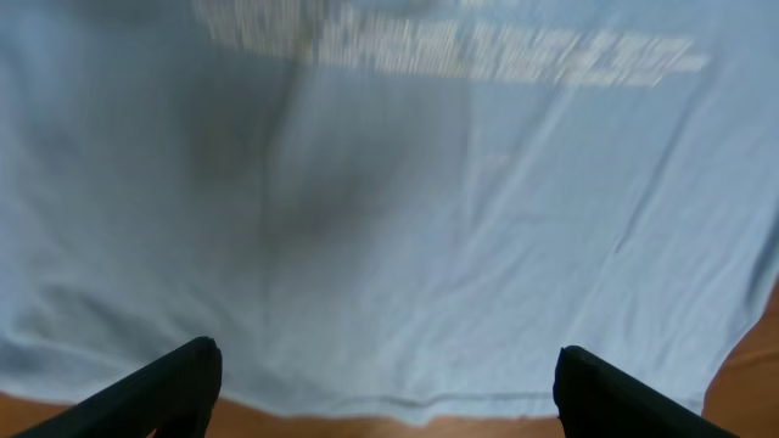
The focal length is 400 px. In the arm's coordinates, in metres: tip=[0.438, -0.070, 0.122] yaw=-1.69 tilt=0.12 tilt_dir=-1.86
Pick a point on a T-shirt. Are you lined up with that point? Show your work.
T-shirt: at (407, 192)
Where the gripper would land: (361, 172)
Error right in the picture ≈ 0.025 m
Error up in the picture ≈ -0.013 m
Picture right, in the arm's axes = (cos(yaw), sin(yaw)) = (cos(-1.69), sin(-1.69)) = (-0.119, -0.993)
Picture up, in the arm's axes = (-sin(yaw), cos(yaw)) = (0.993, -0.119)
Move = error right × picture right + error up × picture up = 0.025 × (-0.119, -0.993) + (-0.013) × (0.993, -0.119) = (-0.016, -0.023) m
Target = tip + move = (0.438, -0.070) + (-0.016, -0.023) = (0.422, -0.093) m
Distance to move = √((-0.016)² + (-0.023)²) = 0.028 m
Lined up (within 0.02 m)? 0.028 ≥ 0.02, so no
